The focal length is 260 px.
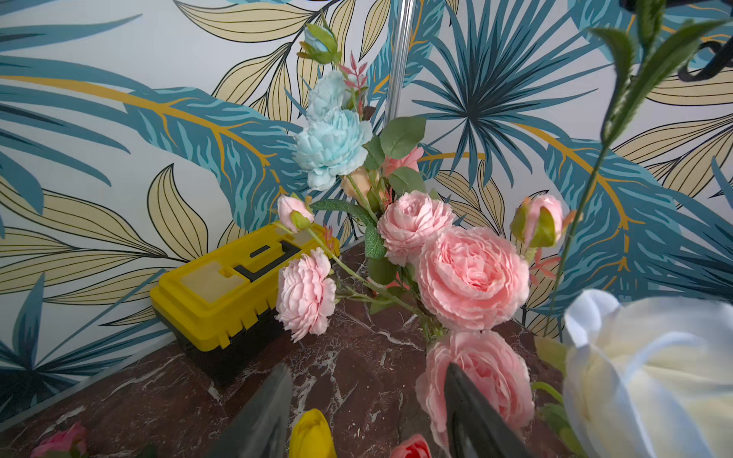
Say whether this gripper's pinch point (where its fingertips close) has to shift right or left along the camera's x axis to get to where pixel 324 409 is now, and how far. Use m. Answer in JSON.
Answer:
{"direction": "left", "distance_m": 0.078}

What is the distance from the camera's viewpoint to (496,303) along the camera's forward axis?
155 millimetres

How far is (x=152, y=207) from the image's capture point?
1.551 feet

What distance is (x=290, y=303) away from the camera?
8.18 inches

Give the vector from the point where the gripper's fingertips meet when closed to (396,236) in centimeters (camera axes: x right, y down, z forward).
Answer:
(2.8, -4.4, 14.1)

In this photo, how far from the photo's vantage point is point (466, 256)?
0.17 meters

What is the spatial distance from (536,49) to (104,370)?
1097 mm

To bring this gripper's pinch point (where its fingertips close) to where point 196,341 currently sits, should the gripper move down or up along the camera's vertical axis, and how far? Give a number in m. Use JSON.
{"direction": "down", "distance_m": 0.116}

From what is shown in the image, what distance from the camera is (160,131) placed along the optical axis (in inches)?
17.44

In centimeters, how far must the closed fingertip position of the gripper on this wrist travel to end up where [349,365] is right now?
51.7

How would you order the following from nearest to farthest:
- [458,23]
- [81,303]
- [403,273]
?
1. [403,273]
2. [81,303]
3. [458,23]

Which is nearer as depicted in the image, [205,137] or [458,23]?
[205,137]

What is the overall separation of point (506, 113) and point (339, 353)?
67.9cm

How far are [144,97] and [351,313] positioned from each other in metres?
0.58

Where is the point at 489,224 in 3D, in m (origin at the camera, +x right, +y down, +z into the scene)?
(0.365, -0.010, 0.756)

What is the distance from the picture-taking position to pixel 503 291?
0.515 ft

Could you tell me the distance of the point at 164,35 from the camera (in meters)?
0.40

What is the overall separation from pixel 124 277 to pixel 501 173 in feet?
2.88

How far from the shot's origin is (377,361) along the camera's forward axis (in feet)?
1.88

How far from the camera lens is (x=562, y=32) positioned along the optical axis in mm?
533

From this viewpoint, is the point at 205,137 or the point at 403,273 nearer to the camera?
the point at 403,273

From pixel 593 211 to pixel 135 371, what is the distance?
1.01 meters

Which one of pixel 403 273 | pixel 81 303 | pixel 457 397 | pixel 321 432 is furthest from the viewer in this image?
pixel 81 303

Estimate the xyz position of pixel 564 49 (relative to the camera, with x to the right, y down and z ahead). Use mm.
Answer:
(419, -352, 539)

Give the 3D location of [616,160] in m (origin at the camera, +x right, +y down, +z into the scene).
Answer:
(0.527, -0.133, 0.537)

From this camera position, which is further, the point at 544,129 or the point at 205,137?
the point at 544,129

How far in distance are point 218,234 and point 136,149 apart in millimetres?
214
